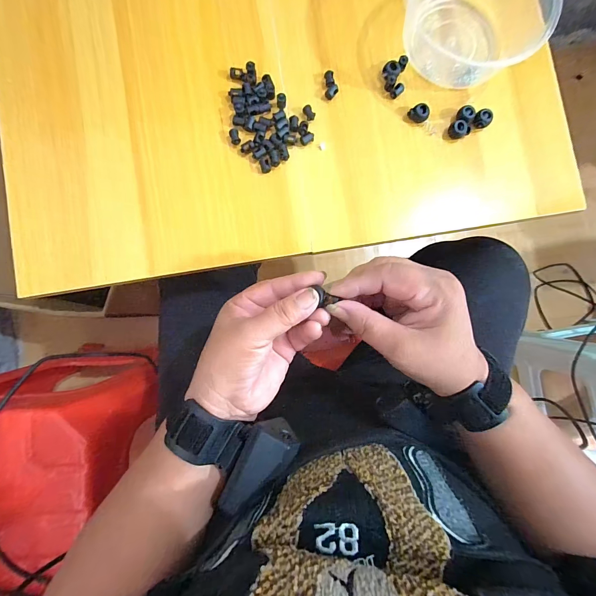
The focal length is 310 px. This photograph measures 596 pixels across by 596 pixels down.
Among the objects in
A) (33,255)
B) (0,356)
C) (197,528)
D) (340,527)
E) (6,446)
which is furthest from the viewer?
(0,356)

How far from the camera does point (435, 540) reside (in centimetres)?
18.8

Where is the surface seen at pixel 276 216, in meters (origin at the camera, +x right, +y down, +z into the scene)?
(-0.022, -0.084, 0.318)

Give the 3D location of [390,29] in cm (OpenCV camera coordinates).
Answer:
(10.2, -29.5, 33.7)

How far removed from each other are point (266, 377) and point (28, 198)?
0.303 m

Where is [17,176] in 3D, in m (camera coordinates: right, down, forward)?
(-0.283, -0.122, 0.310)

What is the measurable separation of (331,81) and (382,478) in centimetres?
37.4

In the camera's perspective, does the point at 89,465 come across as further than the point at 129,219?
Yes

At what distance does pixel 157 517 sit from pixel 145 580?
34 millimetres

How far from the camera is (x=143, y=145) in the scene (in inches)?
12.61

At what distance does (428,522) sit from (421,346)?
0.363 ft

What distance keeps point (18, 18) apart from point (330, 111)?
0.341 metres

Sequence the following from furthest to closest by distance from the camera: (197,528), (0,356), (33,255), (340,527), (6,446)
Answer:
1. (0,356)
2. (6,446)
3. (33,255)
4. (197,528)
5. (340,527)

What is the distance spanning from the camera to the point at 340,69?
33.2 cm

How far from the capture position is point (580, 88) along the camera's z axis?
953 mm

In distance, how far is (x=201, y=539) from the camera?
0.230 metres

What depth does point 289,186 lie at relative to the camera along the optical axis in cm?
31.8

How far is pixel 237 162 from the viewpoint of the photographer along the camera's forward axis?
0.321 m

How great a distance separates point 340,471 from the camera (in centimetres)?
22.7

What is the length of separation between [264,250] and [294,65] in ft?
0.670

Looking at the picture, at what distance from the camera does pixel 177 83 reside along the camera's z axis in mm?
326

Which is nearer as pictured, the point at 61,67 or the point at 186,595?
the point at 186,595

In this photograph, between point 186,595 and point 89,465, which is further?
point 89,465
